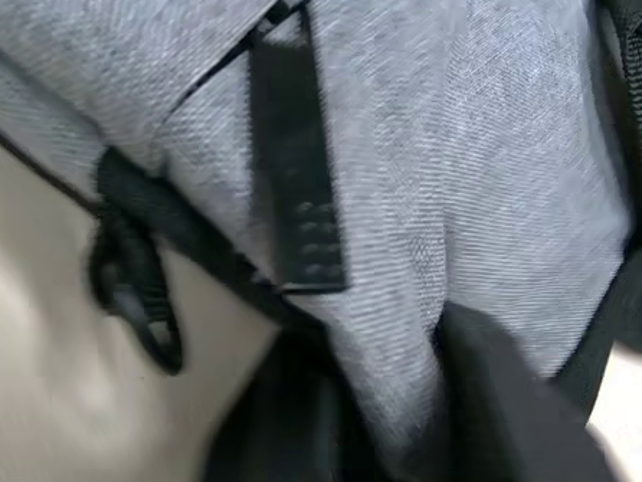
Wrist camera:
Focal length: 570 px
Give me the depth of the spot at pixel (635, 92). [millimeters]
Depth: 124 mm.
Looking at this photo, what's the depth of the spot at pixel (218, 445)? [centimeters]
The depth is 6.4 cm.
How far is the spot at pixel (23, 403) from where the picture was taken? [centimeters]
Depth: 8.7 cm.
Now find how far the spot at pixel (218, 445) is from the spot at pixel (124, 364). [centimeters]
They're about 3.8 cm apart.
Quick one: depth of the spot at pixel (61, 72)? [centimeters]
6.4 cm.
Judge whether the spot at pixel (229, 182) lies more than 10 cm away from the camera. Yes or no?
No
